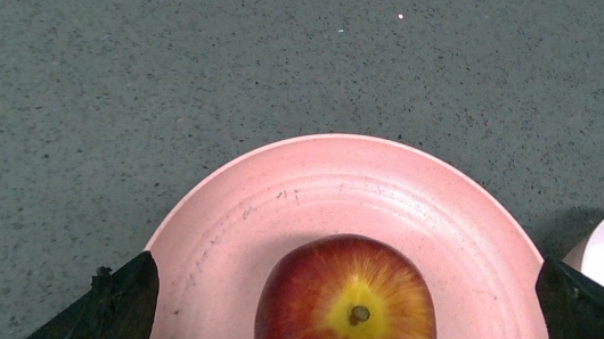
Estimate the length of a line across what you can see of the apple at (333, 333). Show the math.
Physical size ≈ 7.1 cm
Edges: (254, 333), (435, 333)
Apparent size = 435 - 254 = 181 px
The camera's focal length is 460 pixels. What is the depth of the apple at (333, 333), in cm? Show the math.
Distance from the camera = focal length · physical size / apparent size = 460 · 7.1 / 181 = 18.0 cm
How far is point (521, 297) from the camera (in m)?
0.248
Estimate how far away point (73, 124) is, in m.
0.273
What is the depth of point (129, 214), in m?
0.253
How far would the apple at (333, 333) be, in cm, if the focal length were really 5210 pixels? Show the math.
Distance from the camera = focal length · physical size / apparent size = 5210 · 7.1 / 181 = 204.4 cm
